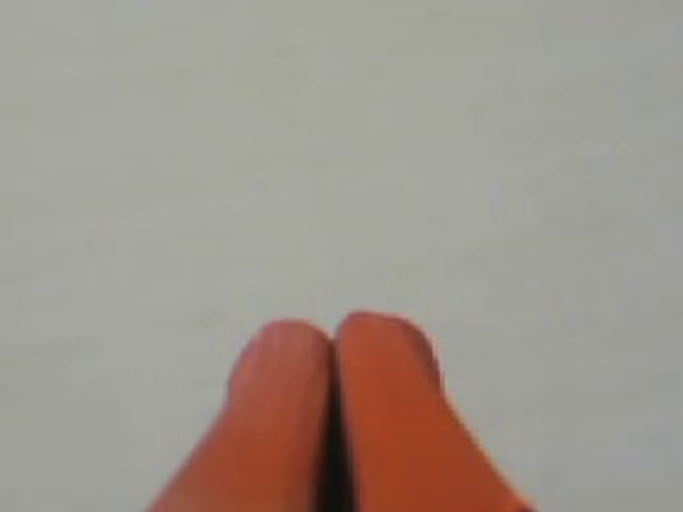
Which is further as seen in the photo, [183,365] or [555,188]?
[555,188]

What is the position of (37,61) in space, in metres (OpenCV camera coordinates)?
(-0.117, -0.074, 0.455)

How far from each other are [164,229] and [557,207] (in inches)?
5.00

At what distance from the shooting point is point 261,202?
39.1 centimetres

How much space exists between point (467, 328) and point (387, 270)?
3.3 cm

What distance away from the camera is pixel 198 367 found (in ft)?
1.11

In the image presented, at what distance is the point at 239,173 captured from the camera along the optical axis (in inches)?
15.86

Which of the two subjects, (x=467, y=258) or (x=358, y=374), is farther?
(x=467, y=258)

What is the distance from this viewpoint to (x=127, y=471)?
1.028 ft

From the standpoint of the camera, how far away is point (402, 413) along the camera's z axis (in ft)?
0.32

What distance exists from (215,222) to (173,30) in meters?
0.12

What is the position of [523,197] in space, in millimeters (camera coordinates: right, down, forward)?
(60, -19, 394)

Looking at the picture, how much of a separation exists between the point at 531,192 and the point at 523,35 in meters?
0.10

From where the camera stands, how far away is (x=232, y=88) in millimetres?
441

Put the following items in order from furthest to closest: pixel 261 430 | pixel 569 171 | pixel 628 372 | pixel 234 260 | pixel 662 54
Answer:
pixel 662 54 → pixel 569 171 → pixel 234 260 → pixel 628 372 → pixel 261 430

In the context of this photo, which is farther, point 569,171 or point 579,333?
point 569,171

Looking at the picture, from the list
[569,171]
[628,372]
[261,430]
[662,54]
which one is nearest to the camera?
[261,430]

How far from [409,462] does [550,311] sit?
272 millimetres

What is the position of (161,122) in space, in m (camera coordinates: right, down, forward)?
(-0.064, -0.047, 0.424)

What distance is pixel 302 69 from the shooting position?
1.478ft

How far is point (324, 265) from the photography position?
369 mm

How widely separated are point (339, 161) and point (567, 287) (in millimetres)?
91

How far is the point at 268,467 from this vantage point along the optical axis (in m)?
0.09
